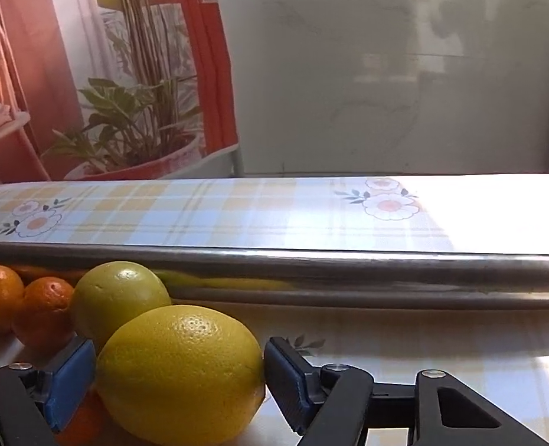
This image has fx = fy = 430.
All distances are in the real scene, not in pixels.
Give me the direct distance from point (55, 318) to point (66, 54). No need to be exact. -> about 78 cm
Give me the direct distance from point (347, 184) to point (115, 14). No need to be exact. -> about 74 cm
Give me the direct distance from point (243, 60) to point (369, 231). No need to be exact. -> about 104 cm
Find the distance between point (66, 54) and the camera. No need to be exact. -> about 79 cm
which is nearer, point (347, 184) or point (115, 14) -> point (347, 184)
